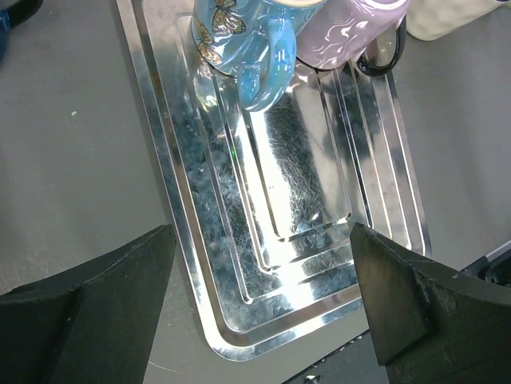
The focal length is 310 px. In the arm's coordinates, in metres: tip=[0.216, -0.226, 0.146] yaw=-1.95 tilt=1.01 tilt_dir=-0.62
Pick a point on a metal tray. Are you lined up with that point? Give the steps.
Metal tray: pixel (184, 233)
Where the gripper would land if lowered vertically: (209, 227)
Gap right in the image ≈ -0.022 m
Gap up in the image ≈ -0.004 m
Image right, in the arm's axes = (cos(yaw), sin(yaw)) = (cos(-1.95), sin(-1.95)) = (-0.370, -0.929)
Image up, in the arm's axes = (-sin(yaw), cos(yaw)) = (0.929, -0.370)
Move = gap right × image right + gap up × image up = -0.022 × (-0.370, -0.929) + (-0.004) × (0.929, -0.370) = (0.004, 0.022) m
Target = tip + move = (0.216, -0.226) + (0.004, 0.022) = (0.220, -0.204) m
Distance to move = √(0.004² + 0.022²) = 0.022 m
Lined up (within 0.02 m)? 0.022 ≥ 0.02, so no
